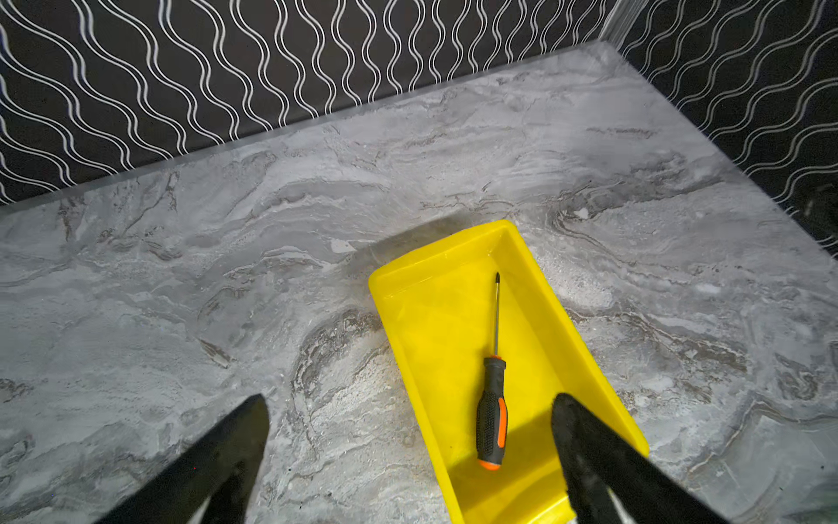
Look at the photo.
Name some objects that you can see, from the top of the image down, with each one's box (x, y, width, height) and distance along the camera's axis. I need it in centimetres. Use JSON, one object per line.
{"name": "yellow plastic tray", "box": [369, 221, 280, 303], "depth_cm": 37.2}
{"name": "black orange screwdriver", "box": [476, 273, 32, 198], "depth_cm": 29.4}

